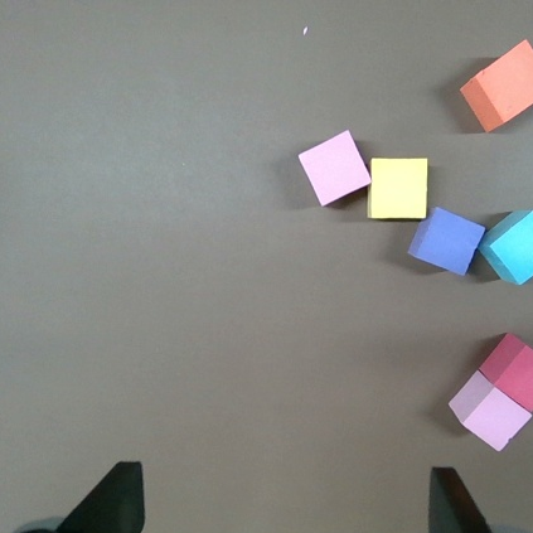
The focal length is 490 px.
width of the purple block at (446, 240) more than 10 cm? (yes/no)
Answer: no
At a 3 cm opening, is the pale pink block at (334, 166) too wide for the gripper fingers? (yes/no)
Answer: yes
Relative to the pale pink block at (334, 166), how far left/right, up/down and forward/back is the purple block at (446, 240), using the camera's directions? [centimeters]
Answer: right 12.4 cm, then down 7.6 cm, then forward 1.7 cm
